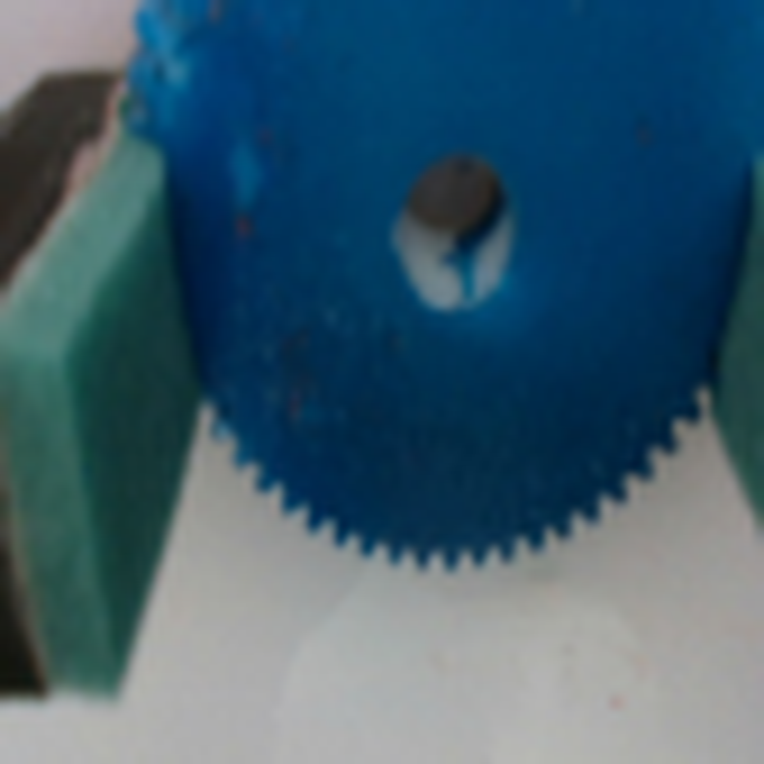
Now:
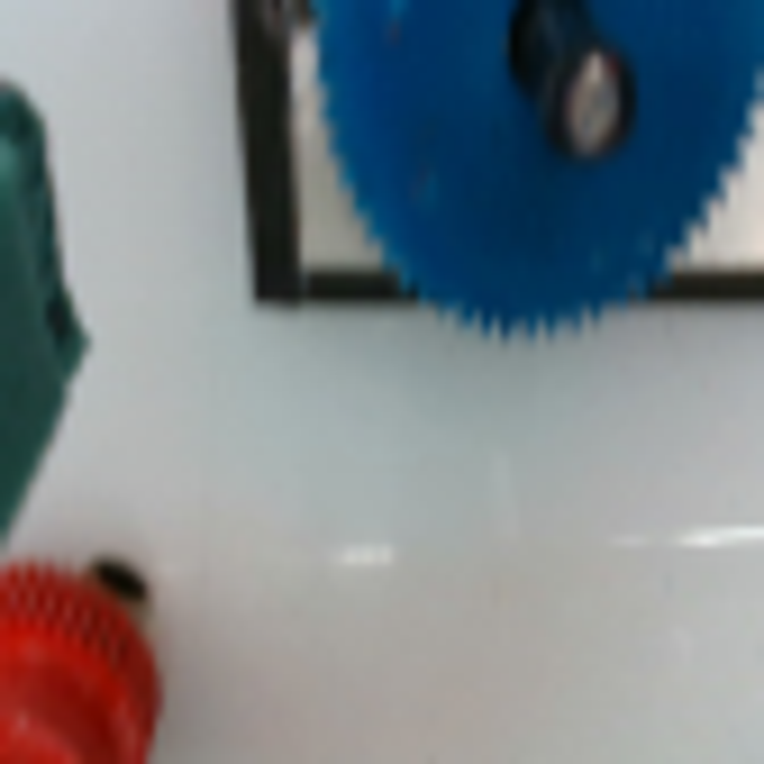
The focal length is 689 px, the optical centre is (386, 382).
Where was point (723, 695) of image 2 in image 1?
out of view
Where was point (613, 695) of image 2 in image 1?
out of view
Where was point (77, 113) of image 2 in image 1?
out of view
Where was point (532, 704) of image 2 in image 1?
out of view
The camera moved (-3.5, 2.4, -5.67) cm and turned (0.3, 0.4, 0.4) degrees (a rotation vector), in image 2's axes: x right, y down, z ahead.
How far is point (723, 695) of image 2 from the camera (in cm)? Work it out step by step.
Same point in image 1: out of view, so can't triangulate
Depth ≈ 41.3 cm
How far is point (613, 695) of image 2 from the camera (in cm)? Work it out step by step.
Same point in image 1: out of view, so can't triangulate
Depth ≈ 41.7 cm
